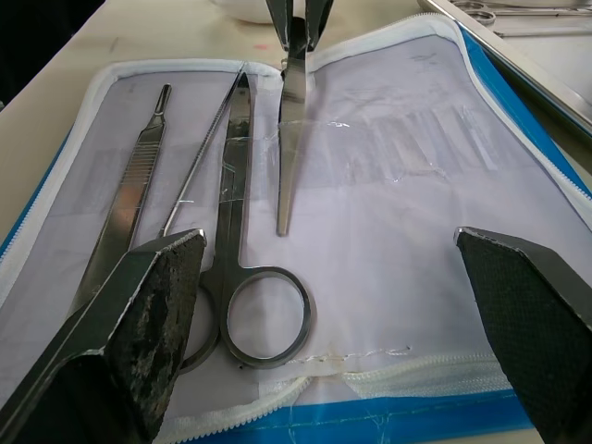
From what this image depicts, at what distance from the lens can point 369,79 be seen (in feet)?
0.53

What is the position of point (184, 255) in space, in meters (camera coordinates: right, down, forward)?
(-0.027, 0.009, 0.089)

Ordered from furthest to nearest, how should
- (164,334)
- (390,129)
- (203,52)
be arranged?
(203,52)
(390,129)
(164,334)

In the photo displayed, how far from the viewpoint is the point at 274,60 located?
0.19 m

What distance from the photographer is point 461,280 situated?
3.81 inches

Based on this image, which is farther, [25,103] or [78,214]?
[25,103]

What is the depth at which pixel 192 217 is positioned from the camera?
0.380ft

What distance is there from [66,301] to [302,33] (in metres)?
0.14

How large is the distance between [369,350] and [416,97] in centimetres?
10.8

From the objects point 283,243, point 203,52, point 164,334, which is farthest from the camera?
point 203,52

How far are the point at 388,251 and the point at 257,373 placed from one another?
0.05m

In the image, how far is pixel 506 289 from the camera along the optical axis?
0.08 metres

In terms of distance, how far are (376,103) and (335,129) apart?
0.081 feet

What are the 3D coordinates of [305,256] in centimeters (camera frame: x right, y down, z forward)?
(0.3, 1.1, 10.6)

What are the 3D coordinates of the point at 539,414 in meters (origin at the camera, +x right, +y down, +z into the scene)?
(0.045, 0.036, 0.065)

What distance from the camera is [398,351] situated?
8.7 centimetres

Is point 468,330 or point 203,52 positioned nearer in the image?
point 468,330

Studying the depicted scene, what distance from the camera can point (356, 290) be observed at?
9.8 cm

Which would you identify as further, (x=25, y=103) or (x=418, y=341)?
(x=25, y=103)

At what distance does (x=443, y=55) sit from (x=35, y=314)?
182 millimetres

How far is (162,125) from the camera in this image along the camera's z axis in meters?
0.15

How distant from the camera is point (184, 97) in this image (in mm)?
156

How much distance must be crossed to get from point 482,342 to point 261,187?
79 mm
